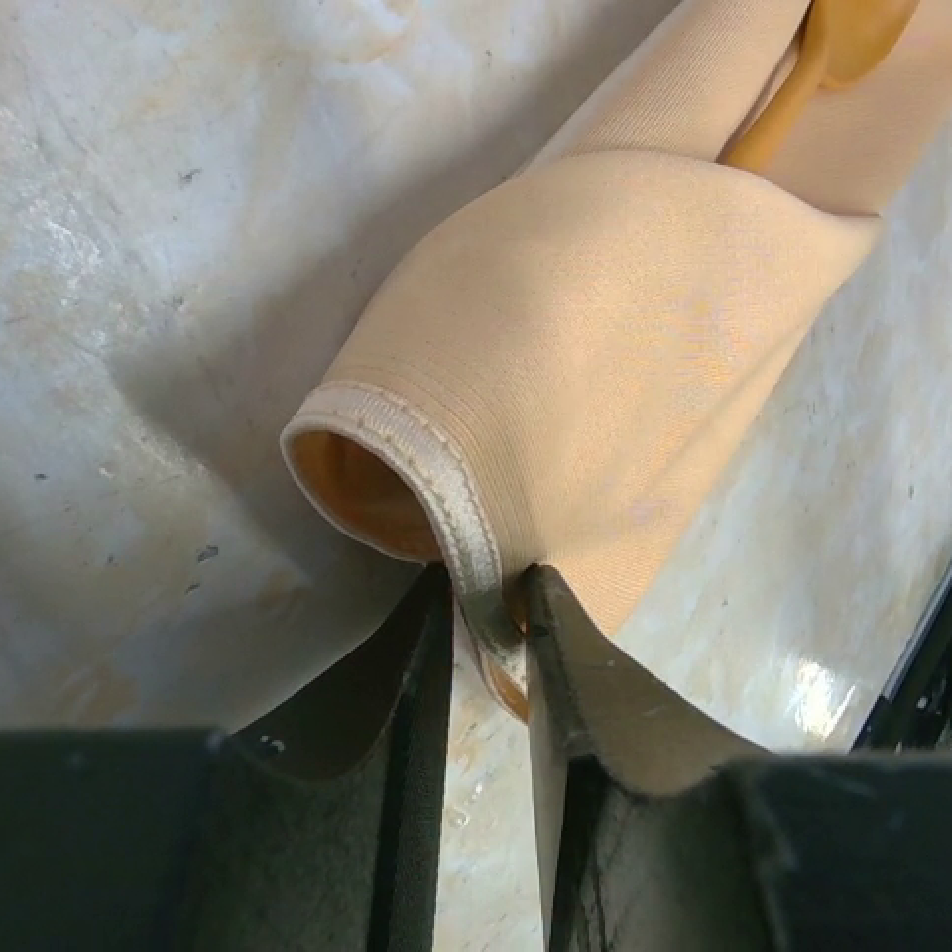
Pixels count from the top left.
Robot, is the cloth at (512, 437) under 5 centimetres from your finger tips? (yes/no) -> yes
